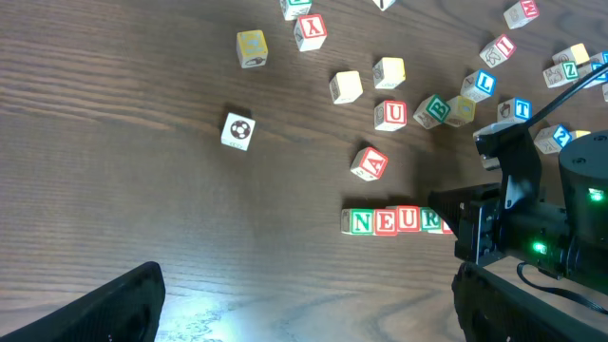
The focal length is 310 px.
Measured across, the yellow-faced cube @ 252,47 comes to 3.4 cm.
